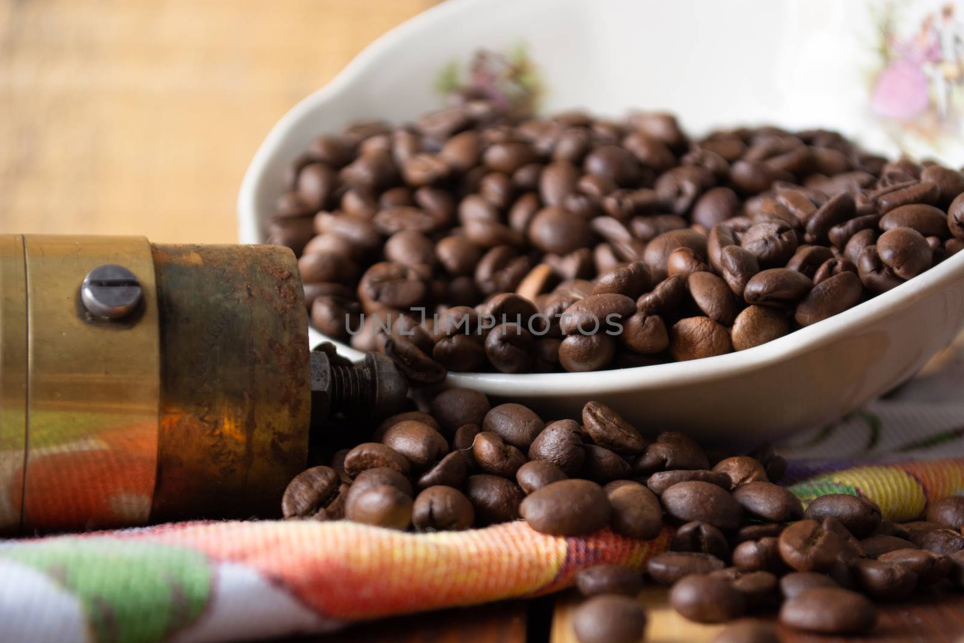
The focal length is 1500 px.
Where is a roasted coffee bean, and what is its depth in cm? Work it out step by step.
Location: (829, 612)
Edges: (780, 610), (876, 613)
Apparent size = sqrt((876 - 780)^2 + (613 - 610)^2) = 96 px
True size: about 1.1 cm
Distance = focal length * true size / apparent size = 1500 * 1.1 / 96 = 17.2 cm
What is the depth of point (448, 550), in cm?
18.0
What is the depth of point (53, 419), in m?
0.184
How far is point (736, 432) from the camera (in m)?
0.224
